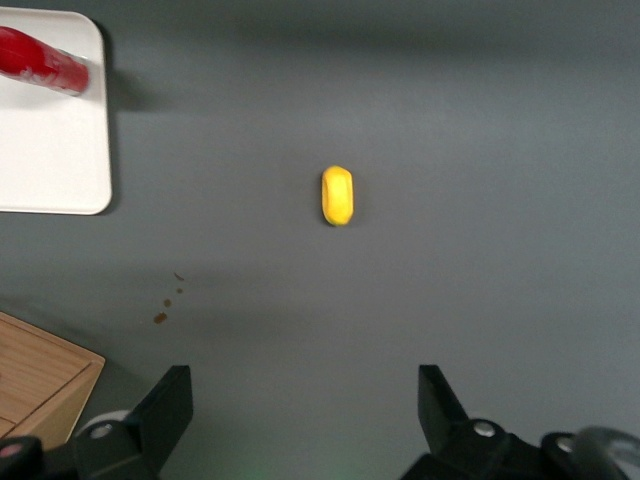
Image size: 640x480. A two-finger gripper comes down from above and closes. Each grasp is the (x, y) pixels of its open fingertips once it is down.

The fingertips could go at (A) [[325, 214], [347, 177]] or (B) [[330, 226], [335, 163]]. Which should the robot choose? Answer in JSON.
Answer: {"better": "B", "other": "too_narrow"}

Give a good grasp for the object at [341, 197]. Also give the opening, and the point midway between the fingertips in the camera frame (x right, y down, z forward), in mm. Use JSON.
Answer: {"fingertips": [[315, 196], [357, 195]], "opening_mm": 61, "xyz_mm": [17, -64, 553]}

